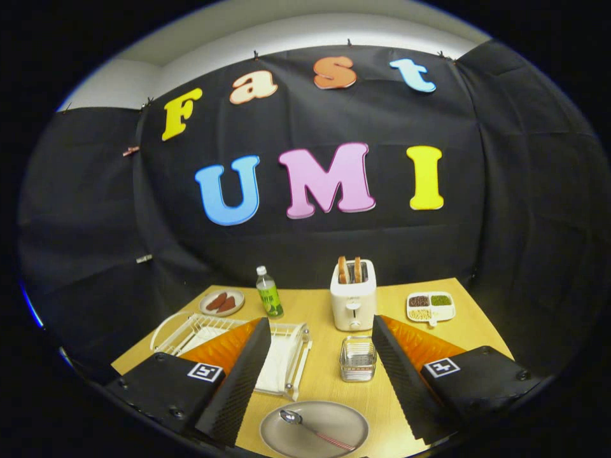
Tell me whether the spot at pixel [323, 342] is closer to the camera than the spot at pixel [420, 235]. Answer: yep
The spot at pixel [177, 120] — depth? Answer: ~81.7 centimeters
is the spot at pixel [386, 168] closer than 42 centimeters to the camera Answer: nope
In this picture, how far from the camera is the spot at pixel [363, 367]? Answer: ~30.1 centimeters
need distance the spot at pixel [386, 168] to the spot at pixel [315, 135] Answer: ~31.3 centimeters
What's the camera's distance to the spot at pixel [460, 211]? Answer: ~72.2 centimeters
Report the depth value at the spot at pixel [315, 135]. Answer: ~74.3 centimeters
Next, the distance between the spot at pixel [323, 342] and the spot at pixel [420, 235]. Answer: ~61.1 centimeters
